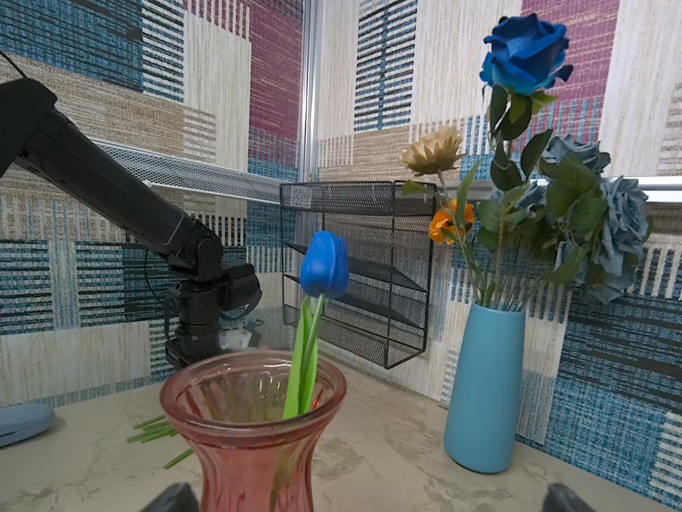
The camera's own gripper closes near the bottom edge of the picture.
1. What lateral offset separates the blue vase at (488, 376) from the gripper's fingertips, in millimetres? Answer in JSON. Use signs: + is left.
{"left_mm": -164}
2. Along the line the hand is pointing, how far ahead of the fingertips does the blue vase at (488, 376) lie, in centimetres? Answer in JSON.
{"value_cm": 32.0}
